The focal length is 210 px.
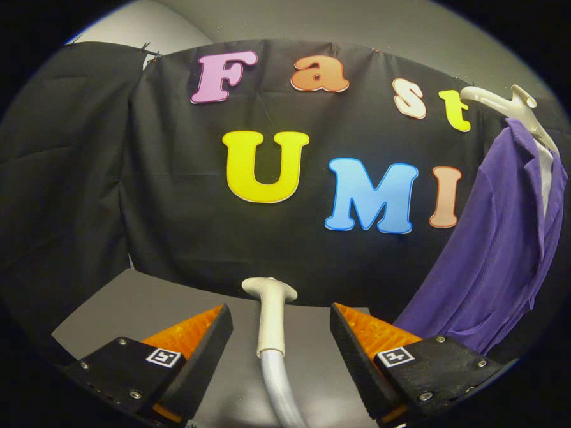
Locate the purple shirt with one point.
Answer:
[499, 249]

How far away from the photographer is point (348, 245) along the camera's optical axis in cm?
80.1

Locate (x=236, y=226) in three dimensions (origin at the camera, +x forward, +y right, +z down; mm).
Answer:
(778, -187, 52)

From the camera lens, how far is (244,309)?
0.318m

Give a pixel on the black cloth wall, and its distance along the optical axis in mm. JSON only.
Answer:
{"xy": [173, 205], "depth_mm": 704}

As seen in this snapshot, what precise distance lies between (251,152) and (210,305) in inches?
23.85

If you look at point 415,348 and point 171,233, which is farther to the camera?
point 171,233

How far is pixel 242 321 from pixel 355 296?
2.325ft

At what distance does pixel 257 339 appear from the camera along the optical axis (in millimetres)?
253

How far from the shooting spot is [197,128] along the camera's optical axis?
66.6cm

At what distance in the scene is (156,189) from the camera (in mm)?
670

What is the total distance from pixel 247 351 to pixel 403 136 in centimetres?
91.6

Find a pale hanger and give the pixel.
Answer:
(511,103)

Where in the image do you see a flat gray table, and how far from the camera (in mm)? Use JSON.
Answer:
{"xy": [122, 307], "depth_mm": 247}

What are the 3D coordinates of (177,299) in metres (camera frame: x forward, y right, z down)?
(0.312, -0.196, 0.176)

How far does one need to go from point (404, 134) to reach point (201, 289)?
1.138m

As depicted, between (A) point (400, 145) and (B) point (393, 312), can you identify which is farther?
(B) point (393, 312)

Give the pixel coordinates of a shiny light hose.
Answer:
[280,390]

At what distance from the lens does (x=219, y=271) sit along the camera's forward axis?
2.641ft

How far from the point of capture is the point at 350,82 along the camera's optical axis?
0.670 m

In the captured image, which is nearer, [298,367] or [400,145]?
[298,367]

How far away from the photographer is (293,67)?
0.666 metres
